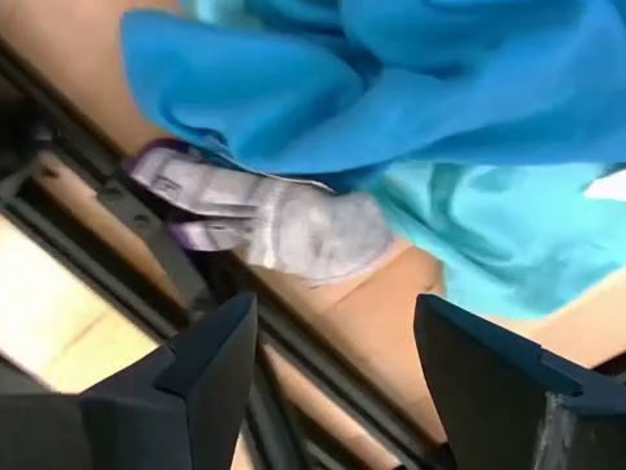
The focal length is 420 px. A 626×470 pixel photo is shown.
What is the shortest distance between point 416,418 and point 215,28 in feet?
0.867

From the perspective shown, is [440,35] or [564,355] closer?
[440,35]

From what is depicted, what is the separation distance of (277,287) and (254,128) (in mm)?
109

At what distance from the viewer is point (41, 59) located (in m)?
0.205

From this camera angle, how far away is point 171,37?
0.567ft

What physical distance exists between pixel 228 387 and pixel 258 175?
133 millimetres

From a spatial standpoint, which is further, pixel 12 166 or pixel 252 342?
pixel 12 166

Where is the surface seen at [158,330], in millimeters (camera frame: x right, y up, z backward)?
(-99, -61, -262)

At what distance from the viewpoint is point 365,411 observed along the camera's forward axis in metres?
0.277

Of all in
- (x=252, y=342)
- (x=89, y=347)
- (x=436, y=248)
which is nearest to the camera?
(x=252, y=342)

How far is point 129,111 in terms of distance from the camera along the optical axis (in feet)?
0.713

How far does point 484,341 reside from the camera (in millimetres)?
76

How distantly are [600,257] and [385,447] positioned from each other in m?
0.175

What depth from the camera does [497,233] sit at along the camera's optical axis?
205 mm

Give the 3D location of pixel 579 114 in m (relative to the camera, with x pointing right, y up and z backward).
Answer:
(0.104, 0.047, -0.171)

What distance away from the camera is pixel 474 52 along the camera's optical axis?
0.522ft

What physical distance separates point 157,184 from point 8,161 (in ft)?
0.239

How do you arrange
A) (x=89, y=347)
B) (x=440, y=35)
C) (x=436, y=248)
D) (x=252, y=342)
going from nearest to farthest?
(x=252, y=342) → (x=440, y=35) → (x=436, y=248) → (x=89, y=347)

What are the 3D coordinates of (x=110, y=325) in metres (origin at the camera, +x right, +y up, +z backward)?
(-0.141, -0.063, -0.282)

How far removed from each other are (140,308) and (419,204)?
17.6cm

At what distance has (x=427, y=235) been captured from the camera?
8.36 inches

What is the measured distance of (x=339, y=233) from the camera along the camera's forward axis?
19.9 cm

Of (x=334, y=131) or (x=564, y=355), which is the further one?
(x=564, y=355)
